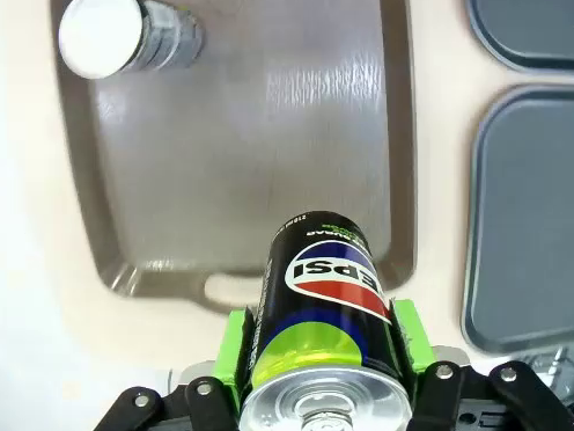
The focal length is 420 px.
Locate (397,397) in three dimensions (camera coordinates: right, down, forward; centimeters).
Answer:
(2.8, 4.8, 10.0)

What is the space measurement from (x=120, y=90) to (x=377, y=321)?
0.298 meters

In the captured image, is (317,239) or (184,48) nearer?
(317,239)

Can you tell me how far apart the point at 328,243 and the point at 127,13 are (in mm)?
158

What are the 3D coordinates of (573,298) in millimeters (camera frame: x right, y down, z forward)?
(290, 87, 353)

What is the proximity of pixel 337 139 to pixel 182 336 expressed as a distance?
253 mm

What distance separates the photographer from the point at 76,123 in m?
0.326

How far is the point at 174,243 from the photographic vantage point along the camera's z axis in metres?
0.371

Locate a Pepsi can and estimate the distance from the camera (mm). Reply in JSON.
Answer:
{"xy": [326, 278], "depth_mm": 133}

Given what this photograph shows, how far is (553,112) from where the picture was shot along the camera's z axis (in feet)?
0.965

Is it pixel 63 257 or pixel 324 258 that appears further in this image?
pixel 63 257

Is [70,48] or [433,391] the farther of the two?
[70,48]

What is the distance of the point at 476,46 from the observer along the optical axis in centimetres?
28.7

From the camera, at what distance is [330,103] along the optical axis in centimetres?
31.4

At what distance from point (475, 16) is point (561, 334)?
1.085 ft

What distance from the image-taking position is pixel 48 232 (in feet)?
1.277

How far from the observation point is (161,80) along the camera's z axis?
320 mm

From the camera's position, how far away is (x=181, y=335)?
413mm
